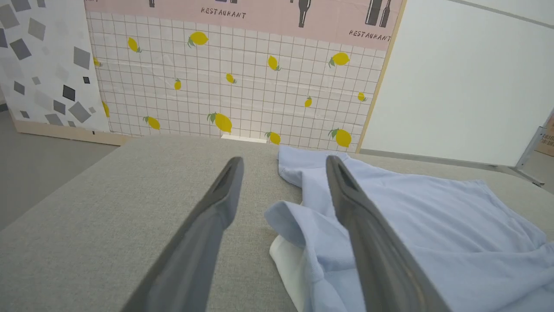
Input: I want to know how far the lemon-print wall panel at 233,86 is from the camera. In m, please. Write "None" for anything that's not in the picture.
Output: 0.944 metres
Input: Tell me the distance from the viewpoint to the spot at pixel 60,33. In m, please.
Output: 0.840 metres
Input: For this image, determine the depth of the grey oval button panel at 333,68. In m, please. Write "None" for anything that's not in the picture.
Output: None
Input: The spot at pixel 484,131 is it farther from camera than the spot at pixel 146,170?
Output: yes
Input: How far back from the lens is the garment at 433,225? In m, please. Write "None" for anything that's not in the picture.
Output: 0.314 metres
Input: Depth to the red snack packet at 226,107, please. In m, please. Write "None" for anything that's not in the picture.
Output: None
